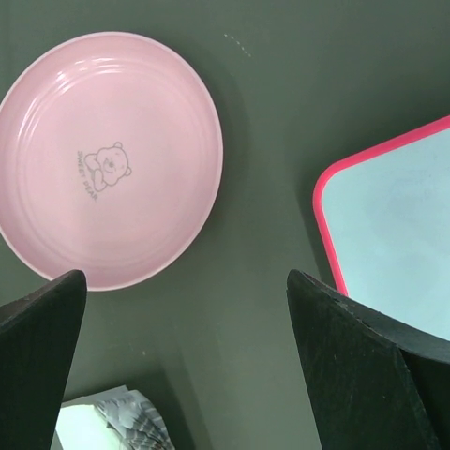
> Please say whether the pink plate @ (x=104, y=164) lies to the right of the robot's hand.
no
> Quick check: fingertips to the pink plate @ (x=104, y=164), along the approach axis, how far? Give it in m.
0.15 m
